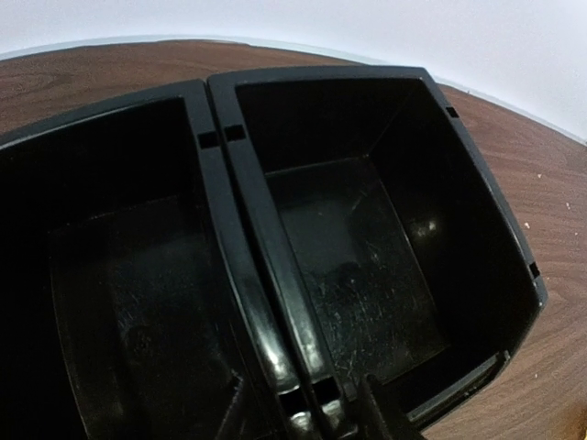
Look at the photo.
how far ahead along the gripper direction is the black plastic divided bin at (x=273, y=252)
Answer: approx. 1.7 centimeters
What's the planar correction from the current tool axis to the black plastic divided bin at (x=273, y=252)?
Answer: left by 0.9 centimeters, up by 4.3 centimeters
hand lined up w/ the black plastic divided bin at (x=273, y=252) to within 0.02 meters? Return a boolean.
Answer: false
